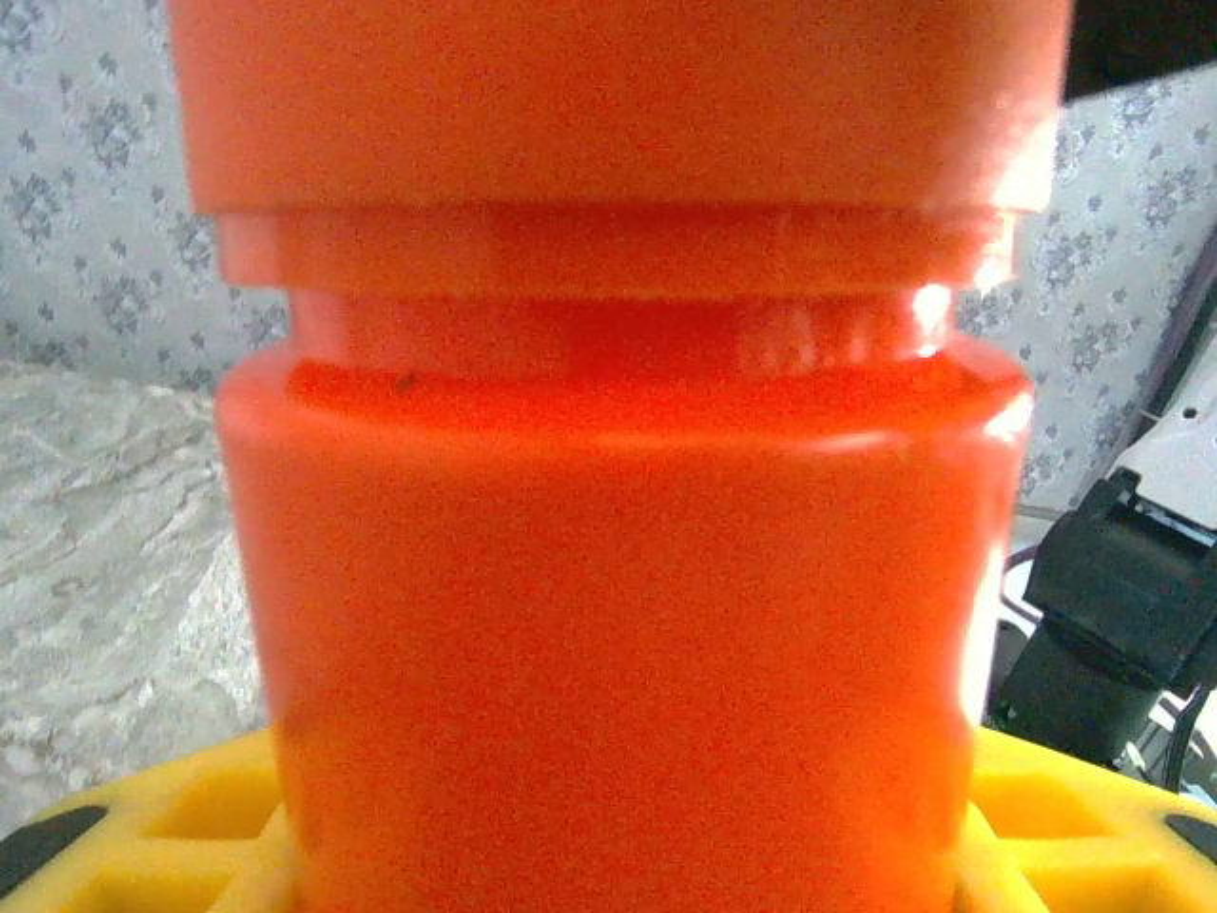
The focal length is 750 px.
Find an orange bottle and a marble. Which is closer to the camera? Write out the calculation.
Orange bottle: pixel (622, 451), depth: about 4.5 cm
Marble: pixel (128, 670), depth: about 31.8 cm
Depths: 4.5 < 31.8
Closer to the camera: orange bottle
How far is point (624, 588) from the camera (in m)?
0.05
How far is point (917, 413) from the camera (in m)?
0.05
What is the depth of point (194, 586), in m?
0.37
